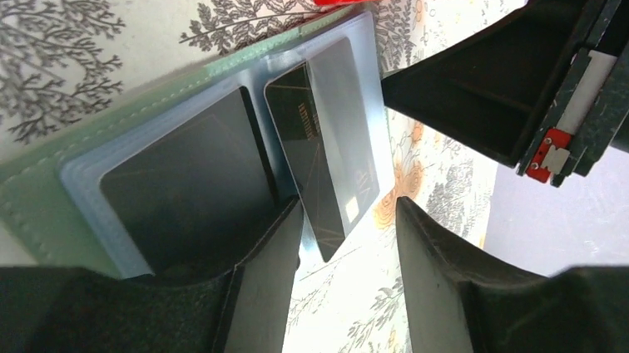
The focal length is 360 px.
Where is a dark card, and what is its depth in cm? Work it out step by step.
Position in the image: (192, 187)
Opposite edges: (128, 231), (263, 145)
Size in pixels = √((263 - 128)² + (231 - 145)²) = 160 px
Physical size ≈ 4.9 cm
Distance = focal length × physical size / size in pixels = 360 × 4.9 / 160 = 11.0 cm
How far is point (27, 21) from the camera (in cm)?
7.3
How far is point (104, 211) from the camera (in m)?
0.085
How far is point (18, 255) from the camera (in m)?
0.078
